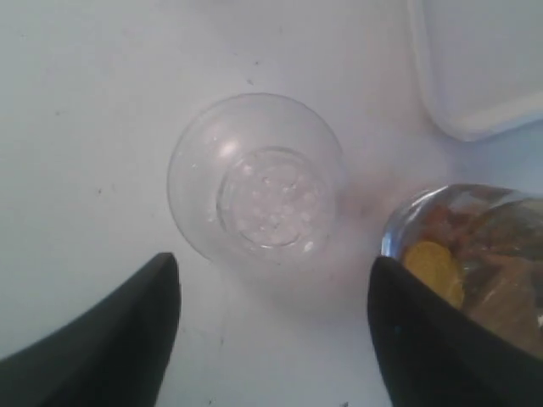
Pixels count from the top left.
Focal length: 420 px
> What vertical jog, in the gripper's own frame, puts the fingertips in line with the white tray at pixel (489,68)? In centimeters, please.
up 5.4 centimeters
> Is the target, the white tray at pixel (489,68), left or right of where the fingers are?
right
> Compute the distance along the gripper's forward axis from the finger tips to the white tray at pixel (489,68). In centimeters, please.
13.2 centimeters
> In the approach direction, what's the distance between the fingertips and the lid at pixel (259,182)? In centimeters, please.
10.5 centimeters
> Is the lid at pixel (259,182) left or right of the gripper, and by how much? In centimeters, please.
left 0.6 centimeters
